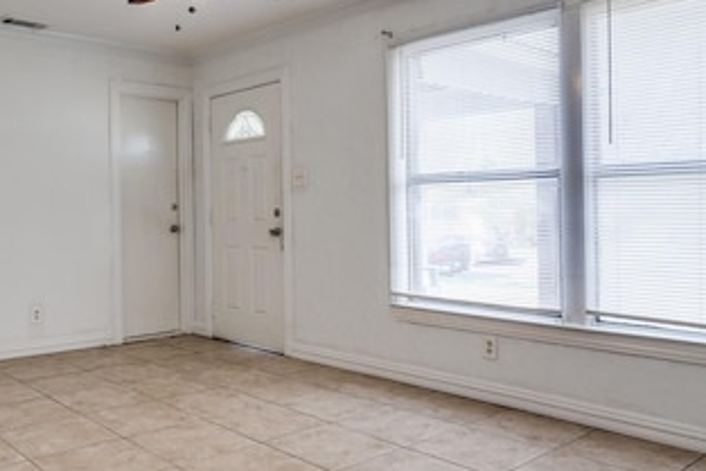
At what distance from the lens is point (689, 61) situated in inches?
127

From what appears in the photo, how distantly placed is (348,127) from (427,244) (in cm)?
95

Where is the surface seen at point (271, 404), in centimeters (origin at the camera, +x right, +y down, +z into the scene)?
(-46, 92, 375)

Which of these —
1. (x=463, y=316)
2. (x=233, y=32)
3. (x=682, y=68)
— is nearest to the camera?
(x=682, y=68)

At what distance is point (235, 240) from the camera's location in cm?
540

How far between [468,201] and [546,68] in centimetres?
82

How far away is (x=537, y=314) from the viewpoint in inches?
148

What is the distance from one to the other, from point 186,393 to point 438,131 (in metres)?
2.13

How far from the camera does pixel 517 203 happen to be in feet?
12.5

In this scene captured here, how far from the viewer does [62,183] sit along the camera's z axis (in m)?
4.85

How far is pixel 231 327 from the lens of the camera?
5.49 metres

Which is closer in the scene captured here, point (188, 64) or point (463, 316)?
point (463, 316)

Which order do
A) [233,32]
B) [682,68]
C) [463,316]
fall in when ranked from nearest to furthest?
1. [682,68]
2. [463,316]
3. [233,32]

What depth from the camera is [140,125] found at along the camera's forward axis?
212 inches

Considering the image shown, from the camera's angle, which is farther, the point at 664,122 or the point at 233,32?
the point at 233,32

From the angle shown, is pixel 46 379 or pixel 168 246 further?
pixel 168 246

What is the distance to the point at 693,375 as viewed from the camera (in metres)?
3.24

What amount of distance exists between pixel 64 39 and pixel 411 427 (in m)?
3.67

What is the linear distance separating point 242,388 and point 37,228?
2011 millimetres

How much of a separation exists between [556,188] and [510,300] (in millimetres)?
646

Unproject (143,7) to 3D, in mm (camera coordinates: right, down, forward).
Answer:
(-1373, -1486, 4264)

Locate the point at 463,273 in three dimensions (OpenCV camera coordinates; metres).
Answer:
(0.60, 0.21, 4.06)

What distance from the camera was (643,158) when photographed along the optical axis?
11.0 feet
